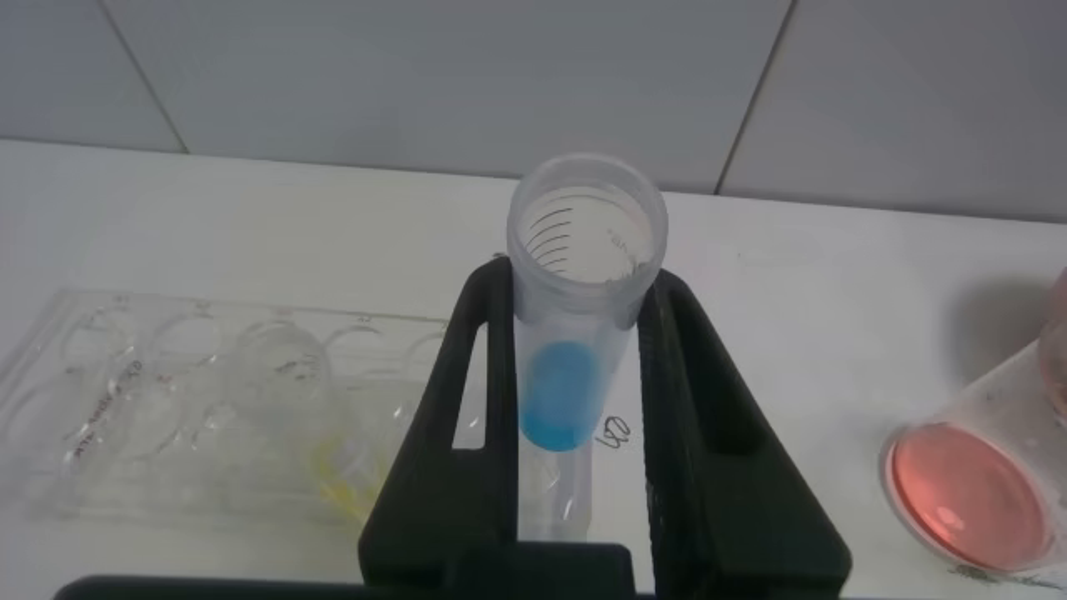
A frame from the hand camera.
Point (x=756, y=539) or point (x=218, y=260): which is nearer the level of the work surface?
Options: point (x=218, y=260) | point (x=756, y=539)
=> point (x=218, y=260)
